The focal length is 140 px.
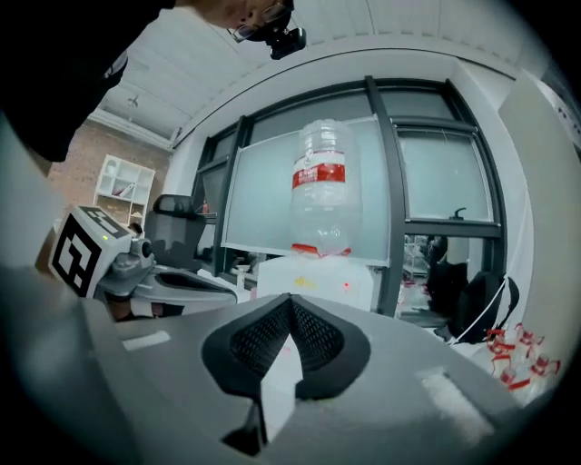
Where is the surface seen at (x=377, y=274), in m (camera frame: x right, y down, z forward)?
(0.587, 0.304, 0.830)

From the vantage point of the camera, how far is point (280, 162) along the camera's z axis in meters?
1.243

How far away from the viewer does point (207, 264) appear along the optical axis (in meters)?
1.592

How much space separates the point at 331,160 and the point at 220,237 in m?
1.437

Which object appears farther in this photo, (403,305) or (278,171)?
(278,171)

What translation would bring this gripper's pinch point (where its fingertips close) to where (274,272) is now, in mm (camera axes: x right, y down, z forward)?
(-34, 52, 224)

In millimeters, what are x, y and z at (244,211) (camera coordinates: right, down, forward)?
(-481, -197, 1370)

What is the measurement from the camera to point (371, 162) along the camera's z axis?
882 mm

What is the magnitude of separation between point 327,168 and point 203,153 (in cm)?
246.7

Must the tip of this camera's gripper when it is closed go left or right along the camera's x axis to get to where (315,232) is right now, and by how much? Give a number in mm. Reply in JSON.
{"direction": "right", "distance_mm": 72}

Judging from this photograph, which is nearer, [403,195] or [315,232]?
[315,232]

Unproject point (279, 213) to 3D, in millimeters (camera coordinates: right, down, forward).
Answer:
(-106, -142, 1183)

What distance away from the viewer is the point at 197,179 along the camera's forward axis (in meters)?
1.844

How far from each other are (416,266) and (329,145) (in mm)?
930

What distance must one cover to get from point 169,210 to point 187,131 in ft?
6.831

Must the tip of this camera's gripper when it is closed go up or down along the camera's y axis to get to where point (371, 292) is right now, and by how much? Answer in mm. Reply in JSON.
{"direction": "down", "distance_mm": 73}

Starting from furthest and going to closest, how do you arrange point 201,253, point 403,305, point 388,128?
point 201,253 > point 388,128 > point 403,305

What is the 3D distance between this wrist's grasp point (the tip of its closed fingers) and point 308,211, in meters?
0.292

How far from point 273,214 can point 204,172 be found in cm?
151.4

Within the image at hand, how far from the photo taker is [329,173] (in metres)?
0.345

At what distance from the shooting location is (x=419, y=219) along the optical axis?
65.3 centimetres

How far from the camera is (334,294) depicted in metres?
0.266

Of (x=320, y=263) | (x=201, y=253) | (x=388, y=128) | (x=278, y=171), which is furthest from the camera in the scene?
(x=201, y=253)

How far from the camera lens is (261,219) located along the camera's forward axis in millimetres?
1260

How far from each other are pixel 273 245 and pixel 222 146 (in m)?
1.892

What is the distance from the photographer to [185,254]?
2.734ft

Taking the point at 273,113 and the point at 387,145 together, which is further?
the point at 273,113
